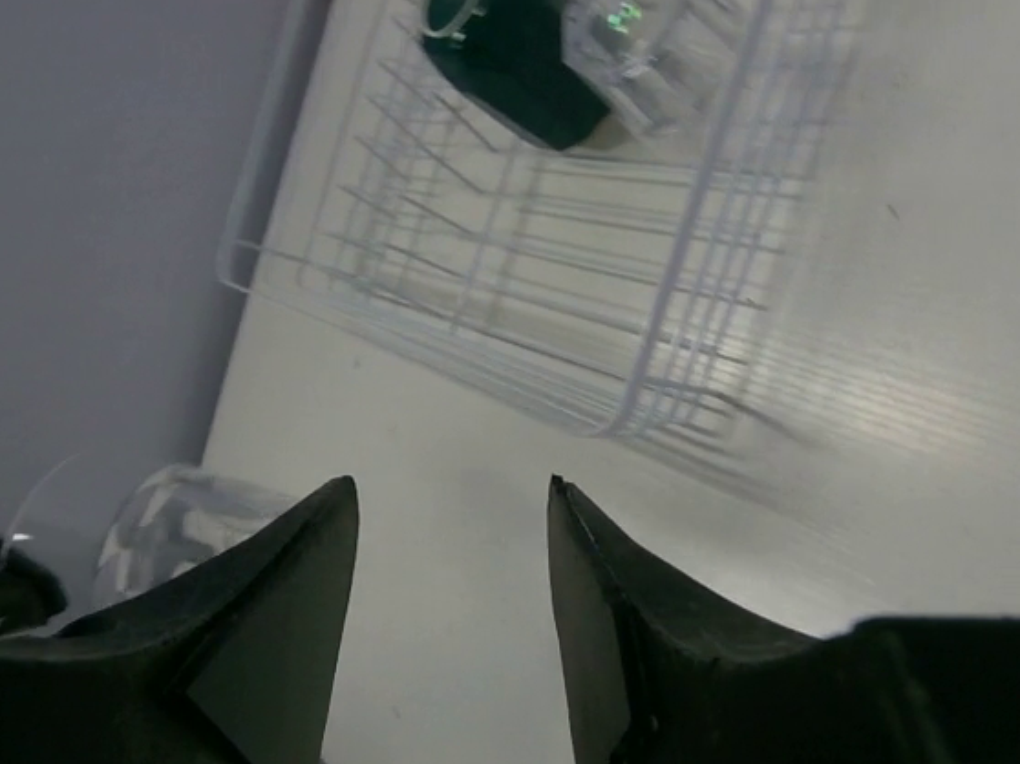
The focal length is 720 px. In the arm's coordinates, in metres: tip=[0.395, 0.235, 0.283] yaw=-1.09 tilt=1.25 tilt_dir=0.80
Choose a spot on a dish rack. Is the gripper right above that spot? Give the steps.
Dish rack: at (589, 282)
Spot straight below the gripper: (863, 545)
Gap right in the picture ≈ -0.142 m
Gap up in the picture ≈ 0.171 m
Picture right, in the arm's axes = (cos(yaw), sin(yaw)) = (cos(-1.09), sin(-1.09)) = (0.462, -0.887)
Picture up, in the arm's axes = (-sin(yaw), cos(yaw)) = (0.887, 0.462)
Move = gap right · picture right + gap up · picture up = -0.142 · (0.462, -0.887) + 0.171 · (0.887, 0.462) = (0.086, 0.205) m
Target = tip + move = (0.395, 0.235) + (0.086, 0.205) = (0.481, 0.440) m
Distance to move = √(0.086² + 0.205²) = 0.222 m
Lined up (within 0.02 m)? 0.222 ≥ 0.02, so no
